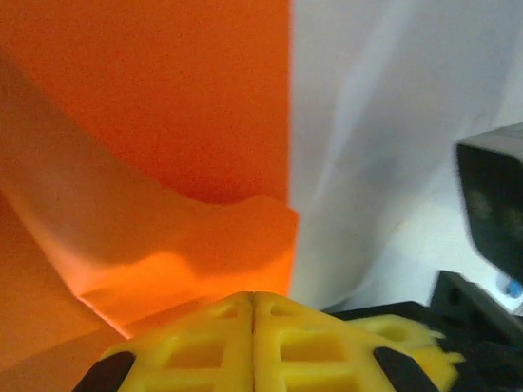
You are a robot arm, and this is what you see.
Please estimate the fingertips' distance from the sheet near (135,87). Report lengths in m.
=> 0.060 meters
